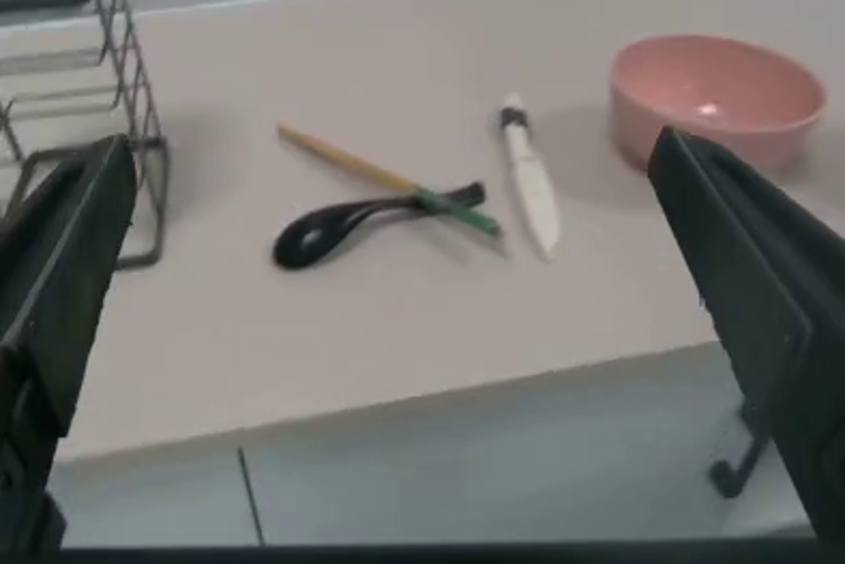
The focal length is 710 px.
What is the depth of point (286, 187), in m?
0.53
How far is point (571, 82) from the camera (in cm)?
67.4
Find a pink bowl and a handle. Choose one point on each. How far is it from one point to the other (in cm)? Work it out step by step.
Pink bowl: pixel (713, 84), depth ≈ 57.1 cm
Handle: pixel (316, 232), depth ≈ 45.8 cm
Offset in the image plane ≈ 34.1 cm
Depth offset = 57.1 − 45.8 = 11.3 cm
Distance = √(offset in the image plane² + depth offset²) = √(34.1² + 11.3²) = 35.9 cm
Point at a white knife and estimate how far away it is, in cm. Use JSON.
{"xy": [526, 164], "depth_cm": 53.9}
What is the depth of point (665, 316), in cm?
42.2
